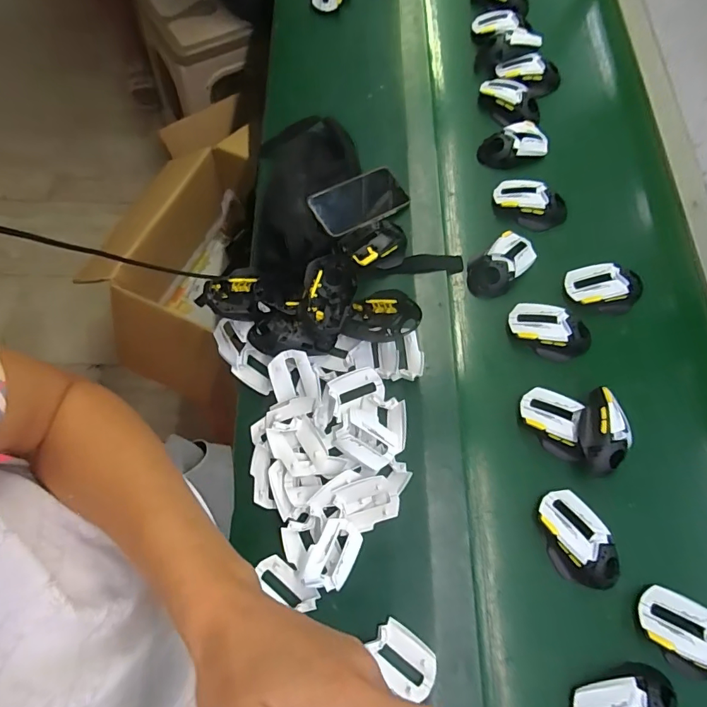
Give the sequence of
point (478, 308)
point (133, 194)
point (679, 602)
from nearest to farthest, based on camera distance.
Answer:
1. point (679, 602)
2. point (478, 308)
3. point (133, 194)

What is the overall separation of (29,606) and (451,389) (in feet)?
1.667

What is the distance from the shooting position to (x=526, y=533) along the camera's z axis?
568 millimetres

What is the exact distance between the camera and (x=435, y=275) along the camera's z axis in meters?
0.693

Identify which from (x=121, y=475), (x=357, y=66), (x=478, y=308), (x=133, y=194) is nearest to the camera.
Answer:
(x=121, y=475)

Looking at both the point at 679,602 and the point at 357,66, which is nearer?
the point at 679,602

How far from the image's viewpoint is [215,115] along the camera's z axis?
48.36 inches

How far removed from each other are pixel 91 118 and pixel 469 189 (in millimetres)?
1472

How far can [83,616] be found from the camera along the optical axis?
0.270 meters

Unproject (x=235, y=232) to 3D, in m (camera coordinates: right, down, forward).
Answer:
(-0.267, -0.273, 1.029)

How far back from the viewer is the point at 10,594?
233 millimetres

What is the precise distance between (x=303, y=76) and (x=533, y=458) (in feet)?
2.649

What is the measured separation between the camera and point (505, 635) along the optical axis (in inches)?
20.87

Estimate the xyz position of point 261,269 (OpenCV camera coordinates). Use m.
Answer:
(-0.131, -0.119, 0.647)

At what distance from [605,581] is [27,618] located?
567mm

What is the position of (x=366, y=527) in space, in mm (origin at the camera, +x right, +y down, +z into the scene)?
(16, 213, 558)

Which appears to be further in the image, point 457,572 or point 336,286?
point 336,286

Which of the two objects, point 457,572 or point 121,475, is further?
point 457,572

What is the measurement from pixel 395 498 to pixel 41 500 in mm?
373

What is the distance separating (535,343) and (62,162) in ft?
5.298

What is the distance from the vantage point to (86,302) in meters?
1.417

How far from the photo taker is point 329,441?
0.596 m

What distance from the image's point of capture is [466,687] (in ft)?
1.653
